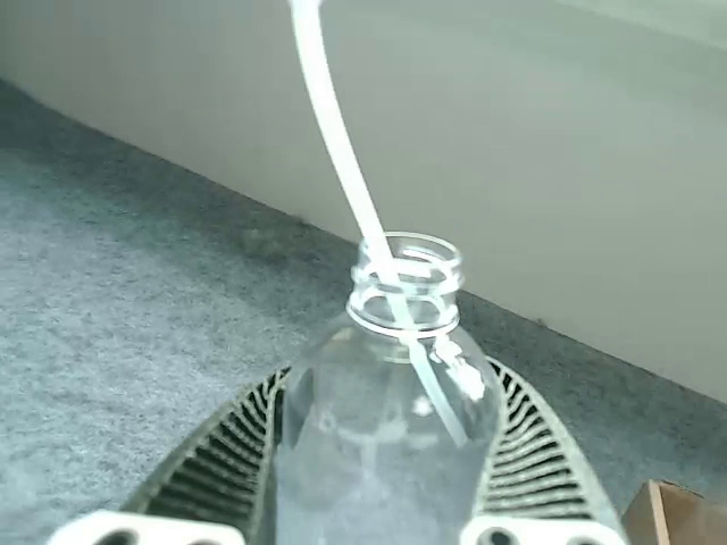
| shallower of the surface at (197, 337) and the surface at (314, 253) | The surface at (197, 337). |
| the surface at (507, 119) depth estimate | 40.7 cm. |
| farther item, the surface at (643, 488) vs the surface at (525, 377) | The surface at (525, 377). |
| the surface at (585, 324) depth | 43.9 cm. |
